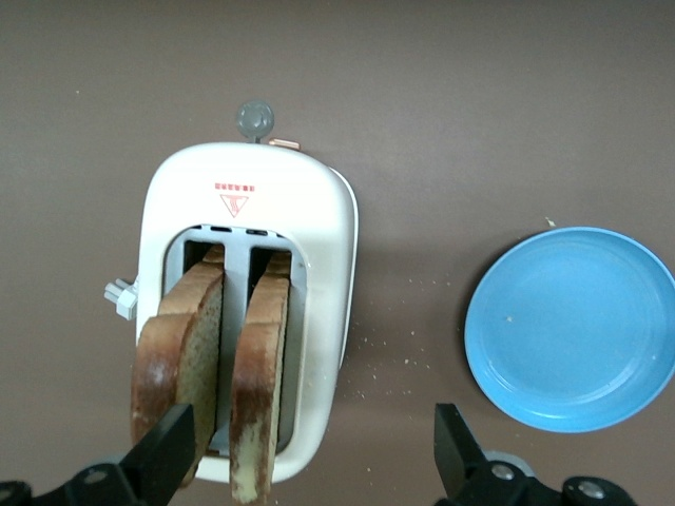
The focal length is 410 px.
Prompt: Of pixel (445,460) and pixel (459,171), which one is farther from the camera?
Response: pixel (459,171)

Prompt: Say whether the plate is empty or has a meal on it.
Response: The plate is empty apart from a few tiny specks.

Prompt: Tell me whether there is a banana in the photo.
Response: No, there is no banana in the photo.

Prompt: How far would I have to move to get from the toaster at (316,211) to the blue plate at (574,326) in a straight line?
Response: around 30.1cm

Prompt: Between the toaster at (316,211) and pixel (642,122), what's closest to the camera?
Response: the toaster at (316,211)

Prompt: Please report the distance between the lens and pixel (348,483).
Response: around 43.9cm

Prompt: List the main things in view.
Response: A white toaster, two slices of bread, a blue plate, some crumbs and the black gripper fingers are in view.

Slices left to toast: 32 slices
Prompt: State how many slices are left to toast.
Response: 32 slices

